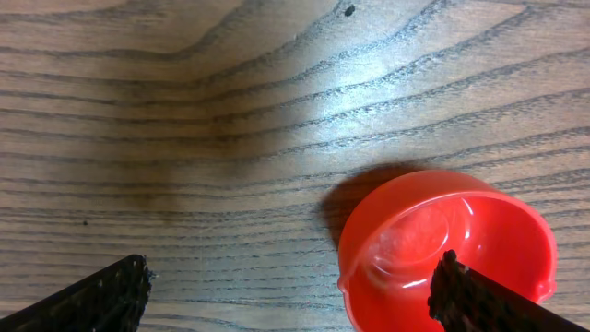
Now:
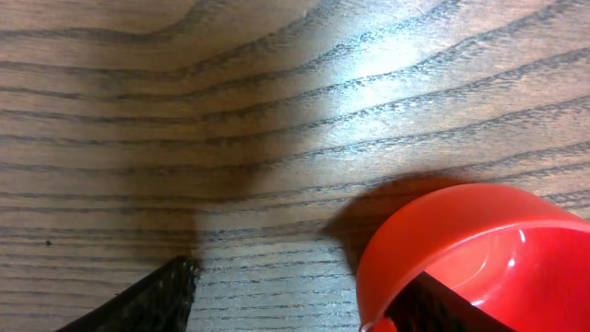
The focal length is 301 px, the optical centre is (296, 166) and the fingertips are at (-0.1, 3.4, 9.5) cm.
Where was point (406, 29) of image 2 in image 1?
[375, 48]
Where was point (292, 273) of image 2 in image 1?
[287, 249]
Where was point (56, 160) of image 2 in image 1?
[95, 154]
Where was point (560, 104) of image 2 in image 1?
[501, 108]
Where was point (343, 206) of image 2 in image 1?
[328, 191]
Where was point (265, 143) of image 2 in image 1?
[263, 140]
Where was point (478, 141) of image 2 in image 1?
[437, 137]
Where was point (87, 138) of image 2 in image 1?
[120, 136]
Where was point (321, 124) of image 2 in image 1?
[309, 124]
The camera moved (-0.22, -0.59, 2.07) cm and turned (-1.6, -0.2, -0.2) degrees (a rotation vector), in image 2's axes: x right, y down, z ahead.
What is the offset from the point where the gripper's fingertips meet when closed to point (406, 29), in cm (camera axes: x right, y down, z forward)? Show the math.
Match in image 1: (375, 48)
Lens distortion: small
Without the rotation = (375, 48) rotated by (1.6, 0.2, 0.2) degrees = (377, 38)
Parallax in x = 377 - 406 = -29 px
Pixels from centre = 377 - 296 = 81 px
Depth = (focal length · move right - pixels from centre · move ahead) / parallax = (301 · (-0.22) - 81 · 2.07) / (-29) = (-66.22 - 167.67) / (-29) = -233.89 / (-29) = 8.1 cm
Right of the camera = (x - centre x) · depth / focal length = (406 - 296) · 8.1 / 301 = 3.0 cm
Down from the camera = (y - centre y) · depth / focal length = (29 - 166) · 8.1 / 301 = -3.7 cm
Offset = (right, down, depth) - fingertips = (3.0, -3.7, 8.1) - (-0.1, 3.4, 9.5) = (3.1, -7.1, -1.4) cm
Between the fingers? no
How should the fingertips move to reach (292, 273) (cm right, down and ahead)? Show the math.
Match in image 1: (287, 249)
Lens distortion: small
Without the rotation = (287, 249) rotated by (1.6, 0.2, 0.2) degrees = (288, 240)
Parallax in y = 240 - 273 = -33 px
Pixels from centre = 240 - 166 = 74 px
Depth = (focal length · move down - pixels from centre · move ahead) / parallax = (301 · (-0.59) - 74 · 2.07) / (-33) = (-177.59 - 153.18) / (-33) = -330.77 / (-33) = 10.0 cm
Right of the camera = (x - centre x) · depth / focal length = (292 - 296) · 10.0 / 301 = -0.1 cm
Down from the camera = (y - centre y) · depth / focal length = (273 - 166) · 10.0 / 301 = 3.6 cm
Offset = (right, down, depth) - fingertips = (-0.1, 3.6, 10.0) - (-0.1, 3.4, 9.5) = (0.0, 0.2, 0.5) cm
Between the fingers? yes
